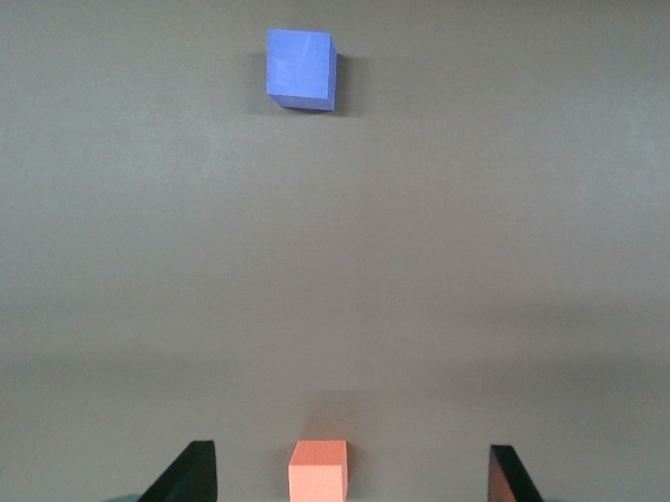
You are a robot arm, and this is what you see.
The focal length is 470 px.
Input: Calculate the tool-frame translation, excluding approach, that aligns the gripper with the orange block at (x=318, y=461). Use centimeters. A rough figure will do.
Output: left 6 centimeters, then down 19 centimeters
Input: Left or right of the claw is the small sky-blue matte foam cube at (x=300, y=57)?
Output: left
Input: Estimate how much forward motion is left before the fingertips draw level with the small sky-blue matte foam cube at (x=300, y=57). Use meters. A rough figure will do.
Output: 0.31 meters
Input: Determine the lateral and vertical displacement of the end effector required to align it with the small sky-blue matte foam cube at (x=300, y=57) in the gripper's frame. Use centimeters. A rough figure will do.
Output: left 7 centimeters, then up 24 centimeters
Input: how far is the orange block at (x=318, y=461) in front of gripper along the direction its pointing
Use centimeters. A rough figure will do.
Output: 35 centimeters
